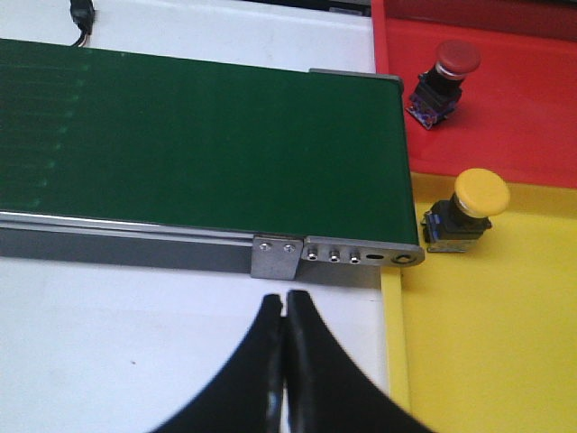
<question>What distance is pixel [428, 22] from the camera at (m)? Tell me briefly.</question>
<answer>The range from the camera to pixel [428, 22] is 0.514 m.</answer>
<question>Determine the distance from the red tray at pixel [524, 118] to the yellow tray at pixel [487, 343]. Use m. Answer in a sentence.</question>
<answer>The direct distance between the red tray at pixel [524, 118] and the yellow tray at pixel [487, 343] works out to 0.244 m.</answer>
<question>What's the camera depth reading for the yellow tray at pixel [487, 343] (m)? Answer in a sentence.</question>
<answer>The camera depth at the yellow tray at pixel [487, 343] is 0.329 m.</answer>
<question>Determine the distance from the yellow button at pixel [468, 208] to the red button at pixel [443, 69]. Use m. Answer in a sentence.</question>
<answer>A string stretched from the yellow button at pixel [468, 208] to the red button at pixel [443, 69] would measure 0.138 m.</answer>
<question>Distance of the red tray at pixel [524, 118] from the lens (m)? Answer in a sentence.</question>
<answer>Along the camera's viewing axis, the red tray at pixel [524, 118] is 0.452 m out.</answer>
<question>Tell me how far into the scene the red button at pixel [443, 69] sits, measured from the camera. Use m. Answer in a sentence.</question>
<answer>Along the camera's viewing axis, the red button at pixel [443, 69] is 0.377 m out.</answer>
<question>Is pixel [435, 119] nearer than 0.3 m to the camera or not?</question>
<answer>Nope</answer>
